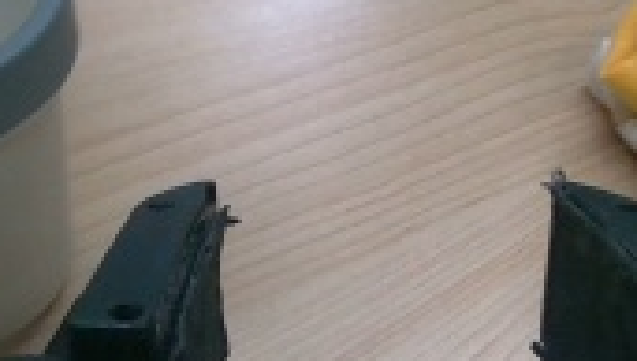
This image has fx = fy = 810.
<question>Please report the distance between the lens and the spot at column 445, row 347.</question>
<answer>Approximately 21.6 cm.</answer>
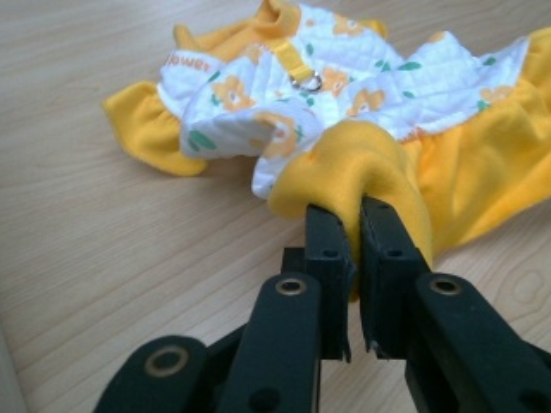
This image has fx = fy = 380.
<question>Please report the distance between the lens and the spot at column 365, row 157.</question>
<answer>Approximately 11.0 cm.</answer>
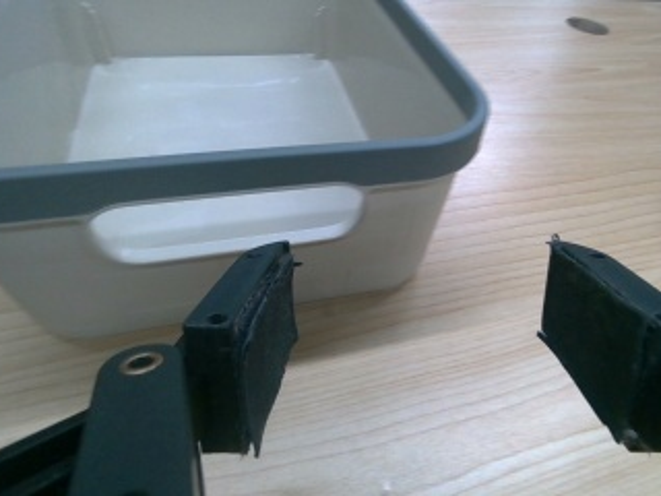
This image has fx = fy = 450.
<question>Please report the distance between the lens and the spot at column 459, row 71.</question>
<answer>Approximately 17.8 cm.</answer>
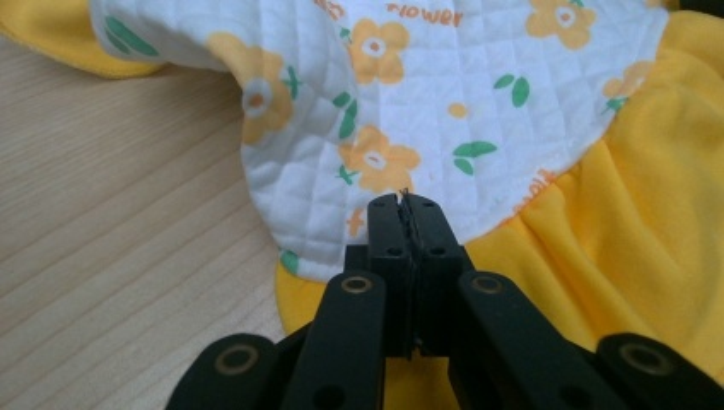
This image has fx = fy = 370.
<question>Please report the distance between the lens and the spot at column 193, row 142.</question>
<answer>Approximately 13.1 cm.</answer>
